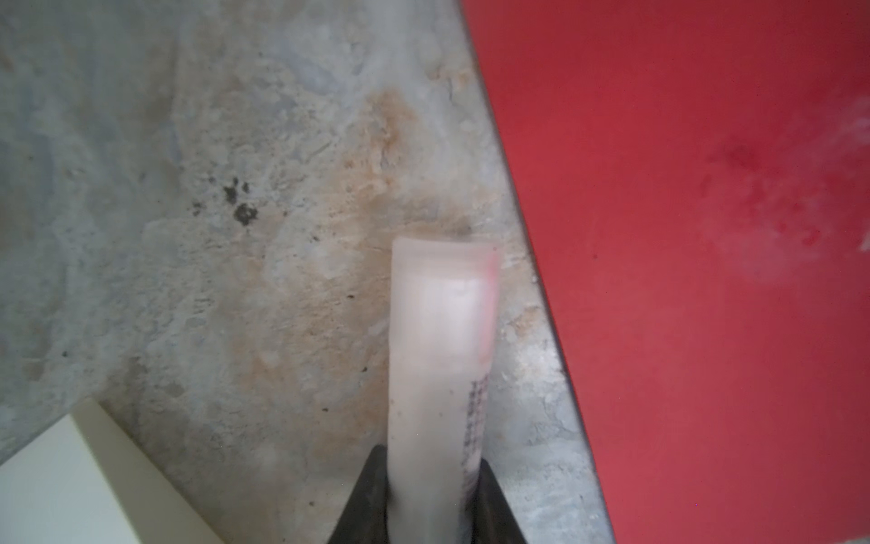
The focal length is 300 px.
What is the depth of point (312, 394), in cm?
9.6
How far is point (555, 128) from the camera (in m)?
0.075
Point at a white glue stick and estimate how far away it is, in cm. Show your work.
Location: (442, 461)
Endpoints: (388, 390), (486, 394)
Span in the image = sqrt((486 - 388)^2 + (394 - 390)^2) = 98 px
Actual span ≈ 2.3 cm
Distance = focal length * actual span / span in the image = 300 * 2.3 / 98 = 7.0 cm
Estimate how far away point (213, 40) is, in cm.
7.6
